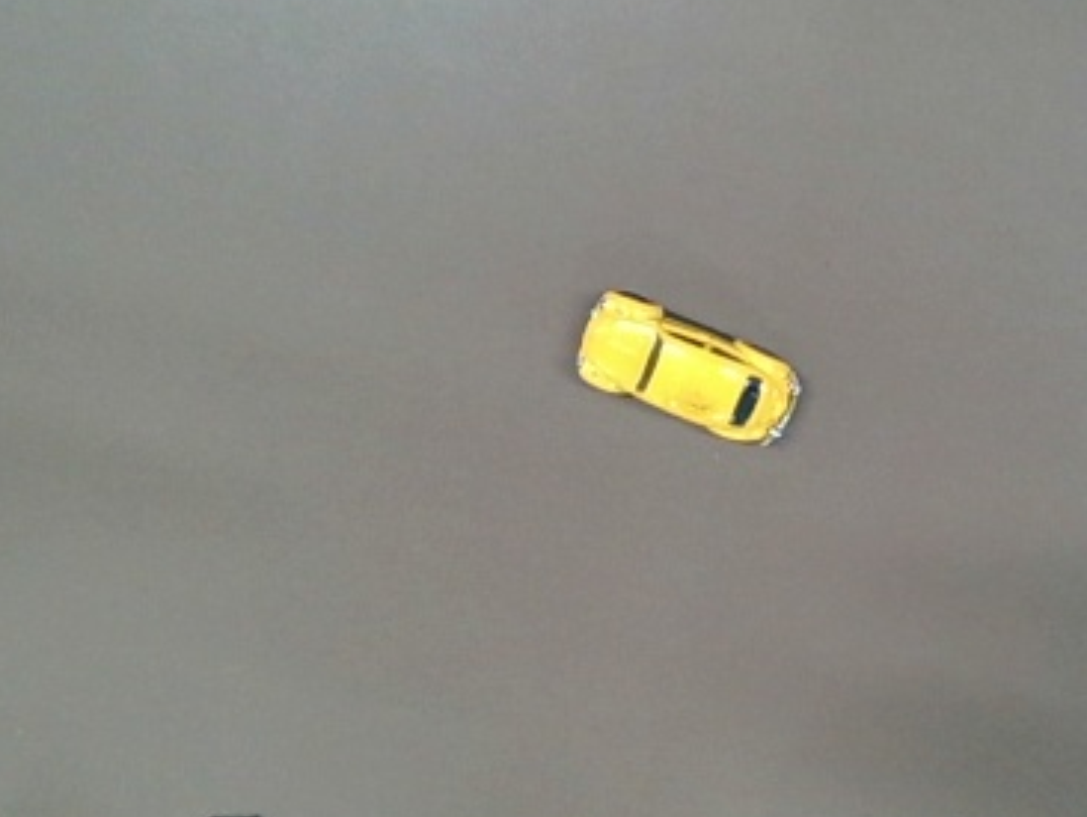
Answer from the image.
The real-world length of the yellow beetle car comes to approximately 10.7 cm.
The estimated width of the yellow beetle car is 4.5 cm.
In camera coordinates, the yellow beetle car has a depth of 55.1 cm.
